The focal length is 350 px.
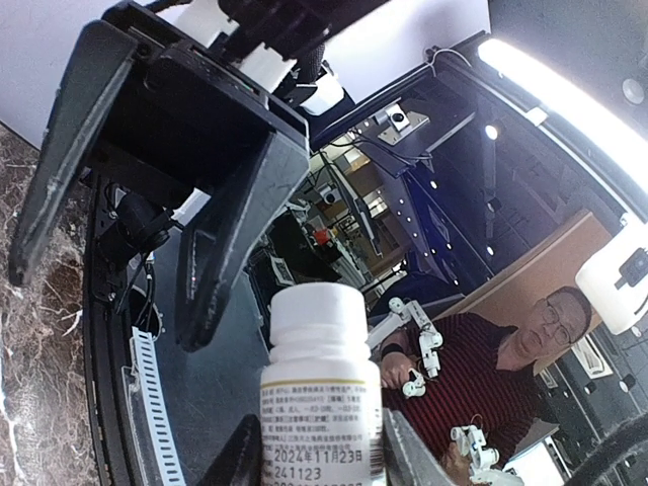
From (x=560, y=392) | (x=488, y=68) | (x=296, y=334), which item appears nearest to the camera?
(x=296, y=334)

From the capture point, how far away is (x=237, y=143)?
0.128 m

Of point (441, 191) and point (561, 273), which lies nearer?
point (561, 273)

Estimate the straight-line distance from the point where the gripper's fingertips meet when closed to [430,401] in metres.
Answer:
0.939

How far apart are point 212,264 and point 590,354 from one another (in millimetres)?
4195

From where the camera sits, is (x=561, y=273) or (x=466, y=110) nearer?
(x=466, y=110)

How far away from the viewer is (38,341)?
0.979 feet

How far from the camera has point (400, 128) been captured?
0.770 m

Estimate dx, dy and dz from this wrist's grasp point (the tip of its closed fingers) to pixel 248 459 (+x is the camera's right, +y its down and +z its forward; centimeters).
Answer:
(-1.8, -0.4, -2.3)

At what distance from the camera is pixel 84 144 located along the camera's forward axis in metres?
0.079

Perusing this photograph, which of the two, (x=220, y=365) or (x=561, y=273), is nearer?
(x=220, y=365)

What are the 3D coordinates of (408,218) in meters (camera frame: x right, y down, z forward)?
(1.413, -0.399, 5.153)

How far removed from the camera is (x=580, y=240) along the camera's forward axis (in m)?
2.069

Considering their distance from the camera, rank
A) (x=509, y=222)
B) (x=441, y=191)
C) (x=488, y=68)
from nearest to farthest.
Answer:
(x=488, y=68) → (x=509, y=222) → (x=441, y=191)

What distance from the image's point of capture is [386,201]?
5245 millimetres

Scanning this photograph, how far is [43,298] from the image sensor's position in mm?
336

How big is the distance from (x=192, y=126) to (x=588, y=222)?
291.6cm

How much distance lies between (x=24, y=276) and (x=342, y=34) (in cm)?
68.0

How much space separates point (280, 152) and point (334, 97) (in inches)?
13.13

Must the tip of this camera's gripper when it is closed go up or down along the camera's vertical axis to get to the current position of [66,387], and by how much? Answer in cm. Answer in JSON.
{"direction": "down", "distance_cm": 10.7}

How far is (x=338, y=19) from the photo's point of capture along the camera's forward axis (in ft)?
0.292

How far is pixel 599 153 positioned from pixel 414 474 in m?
0.582

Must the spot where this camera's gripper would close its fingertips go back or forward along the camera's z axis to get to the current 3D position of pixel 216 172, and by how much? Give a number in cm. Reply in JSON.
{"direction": "forward", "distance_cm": 5.5}

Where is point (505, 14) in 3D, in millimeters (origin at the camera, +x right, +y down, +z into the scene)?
(1555, -1877, 2113)

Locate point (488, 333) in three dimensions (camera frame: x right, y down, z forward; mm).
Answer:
(552, 284, 991)

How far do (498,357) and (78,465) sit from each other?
1050mm

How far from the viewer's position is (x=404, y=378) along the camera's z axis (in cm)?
87.7
